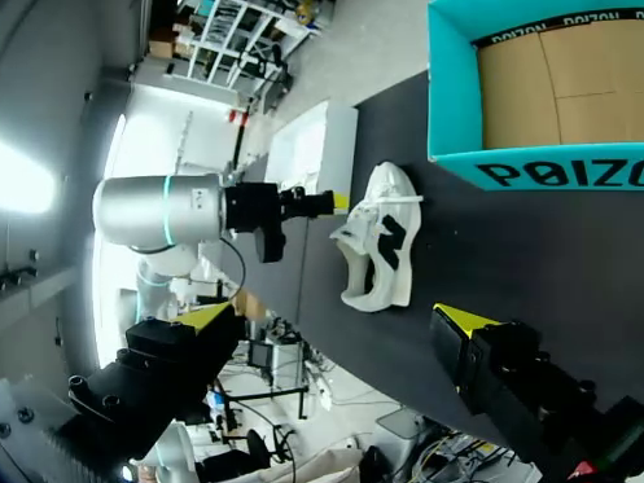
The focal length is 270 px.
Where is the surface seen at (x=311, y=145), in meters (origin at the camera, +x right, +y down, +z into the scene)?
(-0.036, -0.317, 0.873)

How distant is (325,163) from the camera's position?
639 mm

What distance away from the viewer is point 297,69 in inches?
127.37

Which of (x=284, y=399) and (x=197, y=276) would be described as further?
(x=197, y=276)

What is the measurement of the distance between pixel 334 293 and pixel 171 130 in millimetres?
4932

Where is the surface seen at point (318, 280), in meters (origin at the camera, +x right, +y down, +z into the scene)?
(-0.012, 0.111, 0.778)

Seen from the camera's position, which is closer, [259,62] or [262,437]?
[262,437]

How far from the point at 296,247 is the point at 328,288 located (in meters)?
0.233

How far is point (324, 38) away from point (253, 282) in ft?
9.873

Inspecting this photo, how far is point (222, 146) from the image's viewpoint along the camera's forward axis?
4683 millimetres

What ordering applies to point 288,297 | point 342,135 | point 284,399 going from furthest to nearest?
1. point 284,399
2. point 288,297
3. point 342,135

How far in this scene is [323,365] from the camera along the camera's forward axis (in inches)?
79.72

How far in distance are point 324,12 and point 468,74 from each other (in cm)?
333.1

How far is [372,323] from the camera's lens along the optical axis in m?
0.575

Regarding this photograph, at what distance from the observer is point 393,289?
1.601ft

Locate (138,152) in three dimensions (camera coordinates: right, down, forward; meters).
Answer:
(-3.305, -1.478, 3.898)

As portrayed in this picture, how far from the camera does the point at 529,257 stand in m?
0.309

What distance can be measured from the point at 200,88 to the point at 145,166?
1.780 m

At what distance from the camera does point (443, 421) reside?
1.262 feet

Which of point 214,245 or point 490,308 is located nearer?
point 490,308

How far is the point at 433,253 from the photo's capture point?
45.9 cm

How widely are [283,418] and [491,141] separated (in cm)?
311.6

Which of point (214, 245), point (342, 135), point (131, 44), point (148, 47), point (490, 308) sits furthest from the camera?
point (148, 47)
